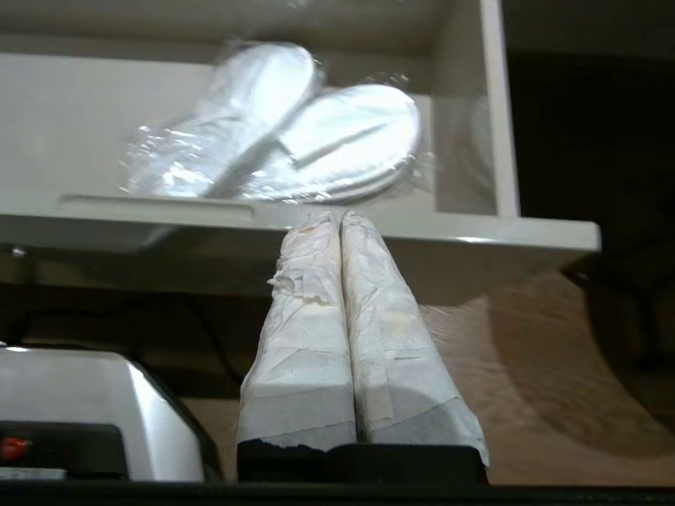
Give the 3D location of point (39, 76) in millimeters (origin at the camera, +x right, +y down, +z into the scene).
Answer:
(-361, -215, 511)

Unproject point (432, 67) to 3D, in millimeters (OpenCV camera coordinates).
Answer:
(114, -227, 561)

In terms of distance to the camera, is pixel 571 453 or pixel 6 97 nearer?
pixel 6 97

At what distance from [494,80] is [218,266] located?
280 millimetres

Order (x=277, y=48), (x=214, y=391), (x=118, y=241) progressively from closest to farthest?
(x=118, y=241)
(x=277, y=48)
(x=214, y=391)

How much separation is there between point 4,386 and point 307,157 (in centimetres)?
48.1

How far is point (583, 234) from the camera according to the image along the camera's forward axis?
0.306 meters

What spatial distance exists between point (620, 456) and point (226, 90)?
0.945 metres

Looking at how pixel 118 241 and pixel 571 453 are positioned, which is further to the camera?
pixel 571 453

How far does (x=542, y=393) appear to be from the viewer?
0.869 meters

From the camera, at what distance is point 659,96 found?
1118 mm

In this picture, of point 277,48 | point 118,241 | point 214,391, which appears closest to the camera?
point 118,241

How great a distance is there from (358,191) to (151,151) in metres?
0.213

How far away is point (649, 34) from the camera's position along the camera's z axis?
894mm

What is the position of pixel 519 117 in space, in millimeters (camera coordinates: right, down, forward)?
(408, -306, 1052)

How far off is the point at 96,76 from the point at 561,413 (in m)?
0.938

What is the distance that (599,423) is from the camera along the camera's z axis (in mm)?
881

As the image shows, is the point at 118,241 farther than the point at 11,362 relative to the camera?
No

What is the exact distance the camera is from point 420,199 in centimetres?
52.2

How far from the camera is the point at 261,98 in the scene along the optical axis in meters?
0.455

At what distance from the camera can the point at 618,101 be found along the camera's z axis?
43.22 inches

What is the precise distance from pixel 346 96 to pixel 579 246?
29.6 cm

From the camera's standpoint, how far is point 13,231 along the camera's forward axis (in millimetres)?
295
